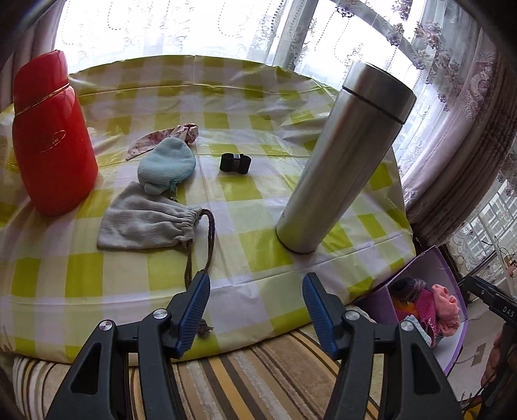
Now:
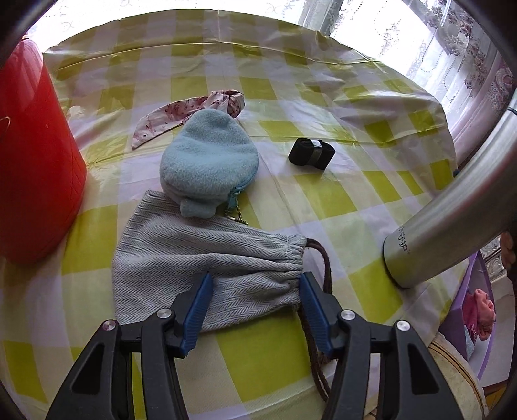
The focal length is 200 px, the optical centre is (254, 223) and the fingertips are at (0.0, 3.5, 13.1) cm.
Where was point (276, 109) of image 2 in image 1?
[226, 135]
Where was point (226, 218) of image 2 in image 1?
[167, 198]
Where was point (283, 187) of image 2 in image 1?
[208, 183]
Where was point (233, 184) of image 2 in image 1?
[172, 177]
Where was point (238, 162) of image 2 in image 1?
[178, 167]
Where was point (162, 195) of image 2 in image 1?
[139, 184]
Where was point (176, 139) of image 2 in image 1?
[149, 154]
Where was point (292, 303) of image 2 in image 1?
[181, 239]
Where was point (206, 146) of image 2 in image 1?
[165, 159]
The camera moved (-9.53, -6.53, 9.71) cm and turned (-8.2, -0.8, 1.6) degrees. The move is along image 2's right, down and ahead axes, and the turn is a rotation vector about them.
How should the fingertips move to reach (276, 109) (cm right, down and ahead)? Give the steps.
In image 1: (226, 135)
Lens distortion: too large to triangulate
Estimated depth: about 27.0 cm
Right of the camera: about 3.4 cm
Down from the camera: about -17.5 cm
Offset = (right, down, depth) - fingertips = (3.4, -17.5, 27.0) - (0.0, 3.5, 13.1) = (3.4, -21.0, 13.9) cm
Between the fingers? no
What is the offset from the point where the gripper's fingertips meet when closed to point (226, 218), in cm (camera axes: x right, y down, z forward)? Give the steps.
In image 1: (167, 198)
Lens distortion: too large to triangulate
Estimated depth: about 14.7 cm
Right of the camera = (x - centre x) * depth / focal length = (226 - 254) * 14.7 / 200 = -2.1 cm
Down from the camera = (y - centre y) * depth / focal length = (218 - 223) * 14.7 / 200 = -0.4 cm
Offset = (right, down, depth) - fingertips = (-2.1, -0.4, 14.7) - (0.0, 3.5, 13.1) = (-2.1, -3.9, 1.6) cm
Between the fingers? no
